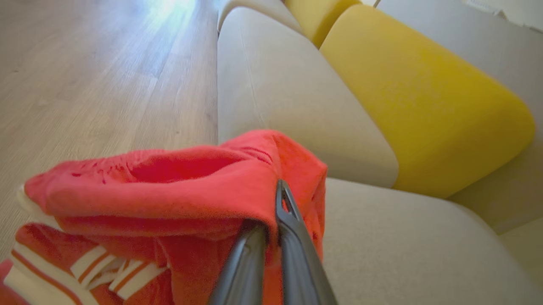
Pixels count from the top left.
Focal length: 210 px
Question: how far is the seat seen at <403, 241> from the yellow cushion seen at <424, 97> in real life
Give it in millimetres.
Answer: 537

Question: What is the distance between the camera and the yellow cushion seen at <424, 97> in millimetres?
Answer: 666

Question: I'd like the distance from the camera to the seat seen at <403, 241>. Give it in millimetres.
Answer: 340

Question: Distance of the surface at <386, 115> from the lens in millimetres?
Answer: 765

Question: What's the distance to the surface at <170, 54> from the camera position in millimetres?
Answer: 1143

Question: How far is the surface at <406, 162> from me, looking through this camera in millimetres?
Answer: 642

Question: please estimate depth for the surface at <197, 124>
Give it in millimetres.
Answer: 850

